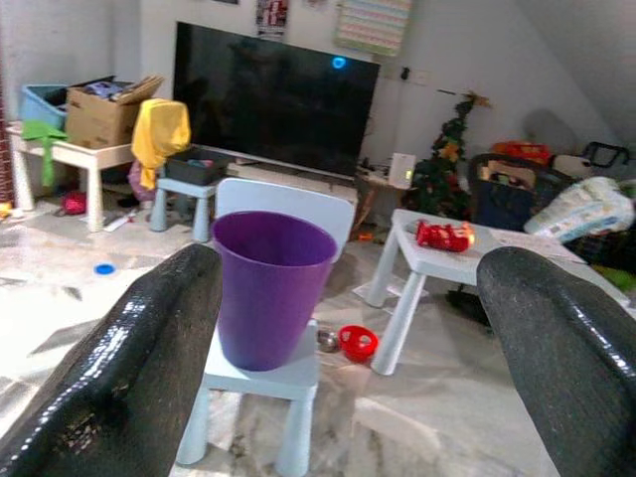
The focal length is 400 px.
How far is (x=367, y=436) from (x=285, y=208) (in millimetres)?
681

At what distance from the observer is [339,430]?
1130 mm

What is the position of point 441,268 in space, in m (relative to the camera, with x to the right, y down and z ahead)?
(0.385, 0.107, 1.223)

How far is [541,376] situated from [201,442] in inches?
40.64

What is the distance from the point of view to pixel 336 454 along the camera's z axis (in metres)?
1.056

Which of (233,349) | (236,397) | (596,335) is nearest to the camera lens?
(596,335)

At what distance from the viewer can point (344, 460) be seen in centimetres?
104.5

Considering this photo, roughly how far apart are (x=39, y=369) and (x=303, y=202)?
0.881 m

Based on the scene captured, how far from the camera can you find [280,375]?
2.968 ft

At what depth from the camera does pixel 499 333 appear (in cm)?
9.6

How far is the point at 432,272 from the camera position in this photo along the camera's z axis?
123.2 cm

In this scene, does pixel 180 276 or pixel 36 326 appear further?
pixel 36 326

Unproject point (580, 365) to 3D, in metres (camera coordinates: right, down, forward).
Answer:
(0.044, 0.022, 0.065)

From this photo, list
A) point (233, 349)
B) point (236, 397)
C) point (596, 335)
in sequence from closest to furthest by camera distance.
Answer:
point (596, 335)
point (233, 349)
point (236, 397)

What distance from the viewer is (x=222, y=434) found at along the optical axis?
104.2 centimetres

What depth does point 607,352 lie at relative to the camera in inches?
2.40

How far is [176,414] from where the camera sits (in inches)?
2.88

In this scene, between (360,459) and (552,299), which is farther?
(360,459)

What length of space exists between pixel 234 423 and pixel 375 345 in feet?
1.858

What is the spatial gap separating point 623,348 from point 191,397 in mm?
76

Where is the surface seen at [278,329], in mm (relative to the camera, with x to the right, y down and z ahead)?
(-77, 202, 848)

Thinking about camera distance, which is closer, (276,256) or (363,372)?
(276,256)

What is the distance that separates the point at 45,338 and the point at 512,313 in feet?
4.848
